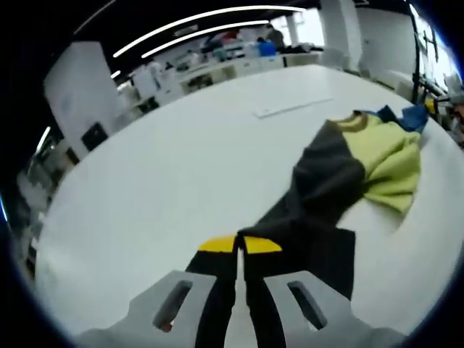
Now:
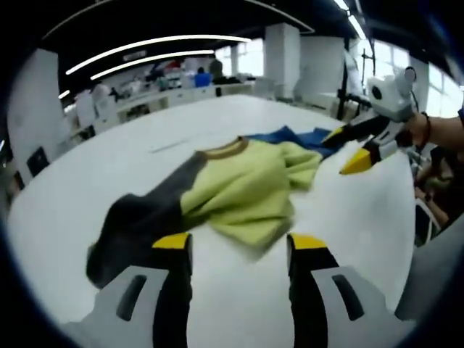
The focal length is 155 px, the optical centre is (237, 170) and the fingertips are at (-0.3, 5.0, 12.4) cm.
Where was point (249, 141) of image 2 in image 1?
[367, 116]
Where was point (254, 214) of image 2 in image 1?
[402, 187]
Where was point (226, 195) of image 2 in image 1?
[385, 167]
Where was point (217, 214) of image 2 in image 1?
[372, 185]
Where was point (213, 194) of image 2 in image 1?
[376, 166]
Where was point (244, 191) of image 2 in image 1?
[398, 165]
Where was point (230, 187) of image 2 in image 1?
[387, 160]
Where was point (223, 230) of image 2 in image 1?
[377, 199]
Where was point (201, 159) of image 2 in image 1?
[337, 131]
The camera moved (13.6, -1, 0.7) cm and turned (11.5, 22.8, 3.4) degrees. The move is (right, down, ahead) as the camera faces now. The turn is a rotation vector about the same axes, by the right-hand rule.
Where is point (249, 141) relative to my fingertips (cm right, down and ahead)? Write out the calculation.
Same point in image 1: (367, 116)
Lens distortion: too large to triangulate
Depth by eye ≈ 36.2 cm
Right of the camera ≈ 2.7 cm
Down from the camera ≈ -6.9 cm
From the fingertips = (right, down, depth) - fingertips = (2.7, -6.9, 36.2) - (-0.3, 5.0, 12.4) = (3.0, -11.9, 23.8) cm
Between the fingers? no
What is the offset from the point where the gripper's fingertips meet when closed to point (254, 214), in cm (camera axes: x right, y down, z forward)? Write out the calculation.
Same point in image 1: (402, 187)
Lens distortion: too large to triangulate
Depth by eye ≈ 16.9 cm
Right of the camera ≈ 1.9 cm
Down from the camera ≈ 5.1 cm
From the fingertips = (right, down, depth) - fingertips = (1.9, 5.1, 16.9) - (-0.3, 5.0, 12.4) = (2.2, 0.1, 4.5) cm
Between the fingers? no
